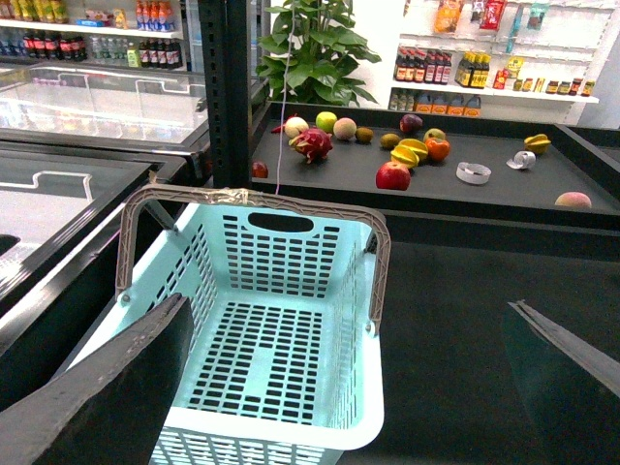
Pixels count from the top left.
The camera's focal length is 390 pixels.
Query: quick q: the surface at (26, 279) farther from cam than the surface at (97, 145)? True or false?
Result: false
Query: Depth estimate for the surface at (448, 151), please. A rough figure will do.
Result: Looking through the camera, the surface at (448, 151) is about 1319 mm away.
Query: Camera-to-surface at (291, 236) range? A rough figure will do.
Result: The distance between the lens and the surface at (291, 236) is 648 mm.
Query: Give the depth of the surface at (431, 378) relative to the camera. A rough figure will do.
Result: The scene depth at the surface at (431, 378) is 599 mm.
